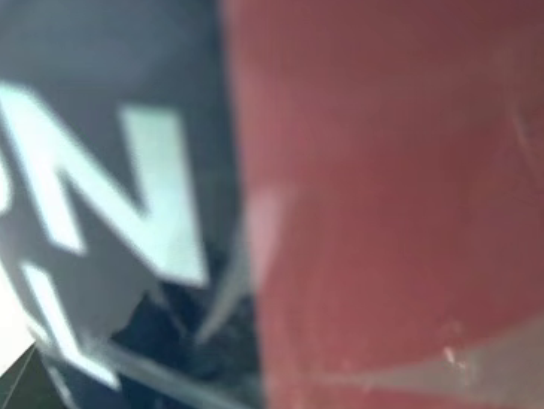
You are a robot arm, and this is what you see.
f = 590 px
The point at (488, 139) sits 4.1 cm from the camera.
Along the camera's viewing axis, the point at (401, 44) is 3.8 cm out.
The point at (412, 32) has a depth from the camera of 3.8 cm.
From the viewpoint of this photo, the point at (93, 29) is 4.0 cm away.
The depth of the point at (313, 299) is 4.6 cm.
